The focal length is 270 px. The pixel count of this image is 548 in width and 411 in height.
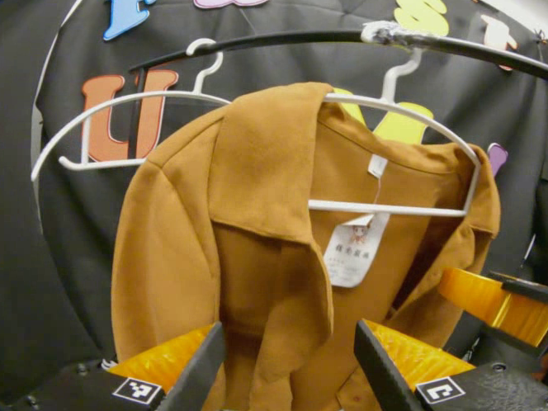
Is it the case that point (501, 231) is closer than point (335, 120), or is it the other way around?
point (335, 120)

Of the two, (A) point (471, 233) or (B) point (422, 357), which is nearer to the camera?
(B) point (422, 357)

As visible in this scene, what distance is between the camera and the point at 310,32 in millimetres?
190

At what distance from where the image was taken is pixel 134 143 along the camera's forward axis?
39.2 cm

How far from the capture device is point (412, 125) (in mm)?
532

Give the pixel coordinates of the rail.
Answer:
(515, 59)

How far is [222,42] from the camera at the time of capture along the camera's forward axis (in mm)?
247

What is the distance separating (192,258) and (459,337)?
3.246ft

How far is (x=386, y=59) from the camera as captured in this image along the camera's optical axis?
0.517 meters

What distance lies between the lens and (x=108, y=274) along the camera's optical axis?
0.712 m

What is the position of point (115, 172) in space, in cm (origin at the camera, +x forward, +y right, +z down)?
(60.3, -41.9, -10.2)

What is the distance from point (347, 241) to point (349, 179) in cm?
5.7

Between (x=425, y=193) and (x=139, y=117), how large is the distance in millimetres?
434

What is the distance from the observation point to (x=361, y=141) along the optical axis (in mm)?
183

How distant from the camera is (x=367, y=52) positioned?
1.697ft

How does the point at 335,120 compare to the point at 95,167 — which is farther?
the point at 95,167

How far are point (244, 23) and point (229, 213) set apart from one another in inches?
25.80

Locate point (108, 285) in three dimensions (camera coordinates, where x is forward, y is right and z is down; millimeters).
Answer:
(725, -565, 296)

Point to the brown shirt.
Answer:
[270,241]
